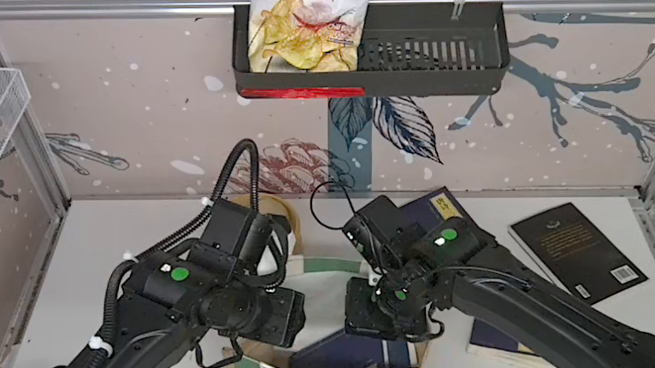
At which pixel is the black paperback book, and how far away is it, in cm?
(563, 232), 115.0 cm
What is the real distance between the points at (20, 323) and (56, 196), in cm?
27.0
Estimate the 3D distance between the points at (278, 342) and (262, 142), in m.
0.584
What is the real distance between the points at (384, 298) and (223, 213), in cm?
21.9
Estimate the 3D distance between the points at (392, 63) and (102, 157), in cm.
58.3
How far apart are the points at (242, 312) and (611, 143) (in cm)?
88.4
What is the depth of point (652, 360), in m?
0.502
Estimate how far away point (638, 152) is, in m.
1.211
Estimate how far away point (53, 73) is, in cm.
107.0
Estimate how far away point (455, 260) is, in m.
0.592
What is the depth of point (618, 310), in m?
1.062
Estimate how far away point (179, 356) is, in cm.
53.2
